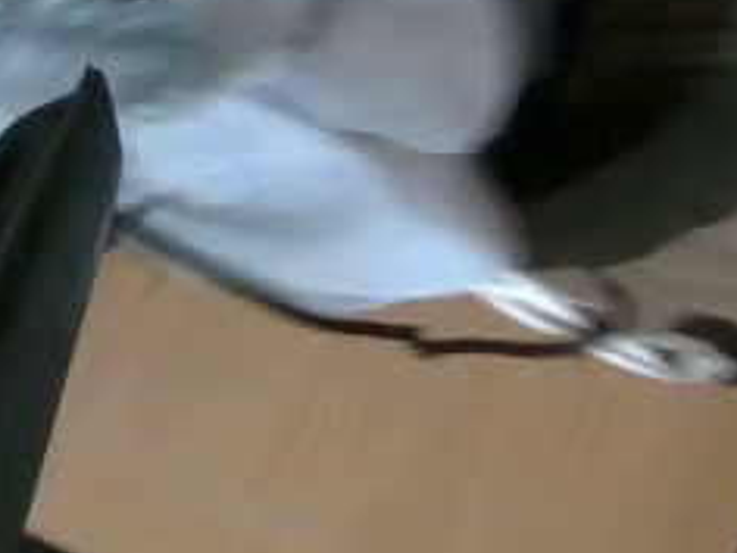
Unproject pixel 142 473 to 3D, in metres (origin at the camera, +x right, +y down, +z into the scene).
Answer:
(-0.143, 0.123, 0.669)

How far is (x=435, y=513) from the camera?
74.8 cm

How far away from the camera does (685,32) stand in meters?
0.65

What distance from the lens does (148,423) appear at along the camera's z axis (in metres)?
0.66

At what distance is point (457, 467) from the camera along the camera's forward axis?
29.33 inches

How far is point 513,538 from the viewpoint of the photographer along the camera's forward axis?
30.53 inches

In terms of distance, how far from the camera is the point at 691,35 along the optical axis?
64.8 cm

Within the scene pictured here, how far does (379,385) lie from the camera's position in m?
0.71

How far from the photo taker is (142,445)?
665 mm

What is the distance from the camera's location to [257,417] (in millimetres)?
684
